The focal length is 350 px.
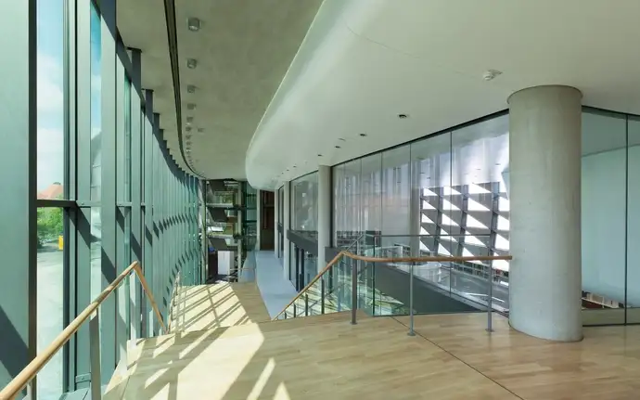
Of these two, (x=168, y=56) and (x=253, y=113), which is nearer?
(x=168, y=56)

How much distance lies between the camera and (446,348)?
346 cm

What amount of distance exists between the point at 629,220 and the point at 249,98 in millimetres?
6390

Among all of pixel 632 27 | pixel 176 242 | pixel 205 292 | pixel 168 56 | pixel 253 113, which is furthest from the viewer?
pixel 205 292

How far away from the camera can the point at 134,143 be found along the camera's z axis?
5.41 metres

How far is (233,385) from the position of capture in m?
2.71

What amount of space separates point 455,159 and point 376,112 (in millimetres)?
2776

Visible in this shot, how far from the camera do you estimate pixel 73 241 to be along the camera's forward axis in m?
3.03

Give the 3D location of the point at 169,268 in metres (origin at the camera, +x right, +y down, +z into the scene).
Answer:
(-4.56, 2.08, 10.69)

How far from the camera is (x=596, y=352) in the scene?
3.46 metres

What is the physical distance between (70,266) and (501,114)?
5262mm

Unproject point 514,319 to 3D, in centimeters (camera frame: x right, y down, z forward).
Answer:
(222, 137, 404)

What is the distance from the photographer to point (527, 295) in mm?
3822

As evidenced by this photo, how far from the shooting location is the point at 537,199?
376 centimetres

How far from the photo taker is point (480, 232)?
290 inches

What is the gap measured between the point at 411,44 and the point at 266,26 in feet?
6.57

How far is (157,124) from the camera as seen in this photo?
28.4 ft

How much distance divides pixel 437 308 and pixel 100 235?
16.0ft

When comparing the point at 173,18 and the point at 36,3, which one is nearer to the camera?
the point at 36,3

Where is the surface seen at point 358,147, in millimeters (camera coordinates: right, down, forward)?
(887, -1218, 8141)

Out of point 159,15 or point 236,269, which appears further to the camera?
point 236,269

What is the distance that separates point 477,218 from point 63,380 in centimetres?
874

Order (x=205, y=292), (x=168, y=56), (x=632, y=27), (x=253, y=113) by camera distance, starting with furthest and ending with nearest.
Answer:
1. (x=205, y=292)
2. (x=253, y=113)
3. (x=168, y=56)
4. (x=632, y=27)
